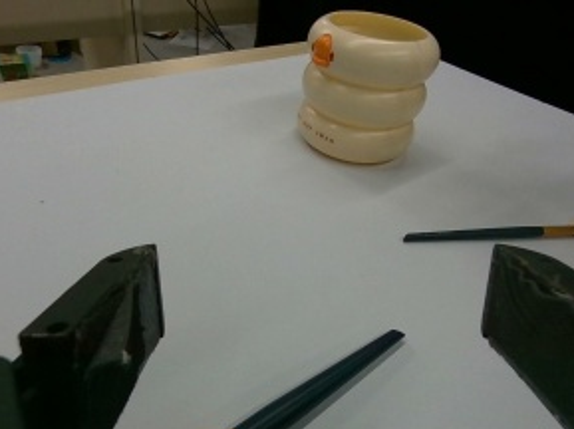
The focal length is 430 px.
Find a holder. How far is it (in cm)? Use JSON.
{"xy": [366, 84], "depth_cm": 31.1}
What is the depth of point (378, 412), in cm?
19.6
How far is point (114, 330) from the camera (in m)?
0.075
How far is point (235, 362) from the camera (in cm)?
20.5
